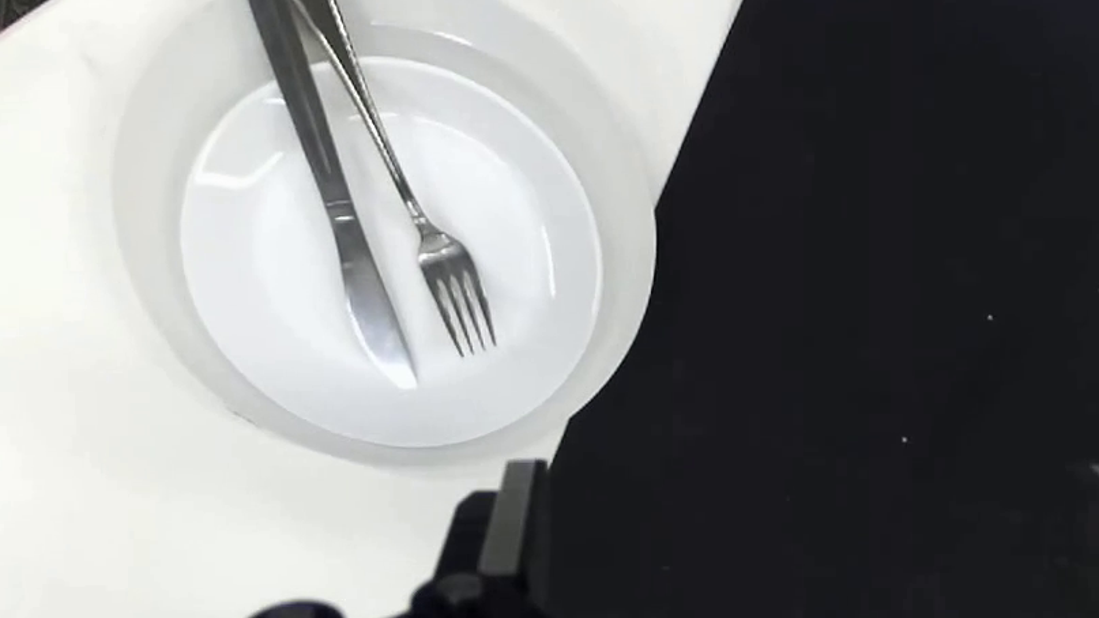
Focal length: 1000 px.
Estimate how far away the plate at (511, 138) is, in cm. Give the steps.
Actual size ≈ 23.4 cm
Edge pixels: (116, 213), (651, 213)
Size in the image = 651 - 116 = 535 px
Distance = focal length × actual size / size in the image = 1000 × 23.4 / 535 = 43.7 cm
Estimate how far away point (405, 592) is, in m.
0.57
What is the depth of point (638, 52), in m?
0.42
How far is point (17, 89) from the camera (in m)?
0.43
